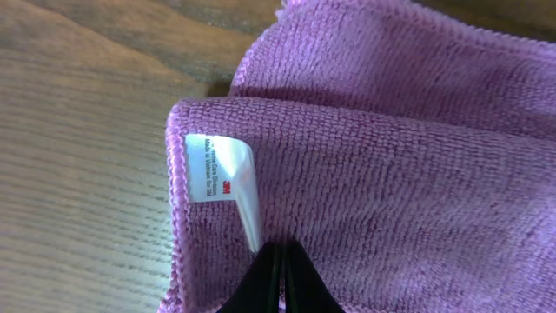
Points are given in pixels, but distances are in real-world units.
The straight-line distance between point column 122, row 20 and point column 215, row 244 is 8.7cm.
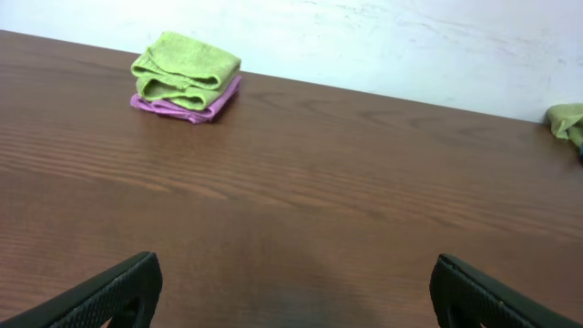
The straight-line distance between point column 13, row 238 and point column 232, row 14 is 47.7cm.
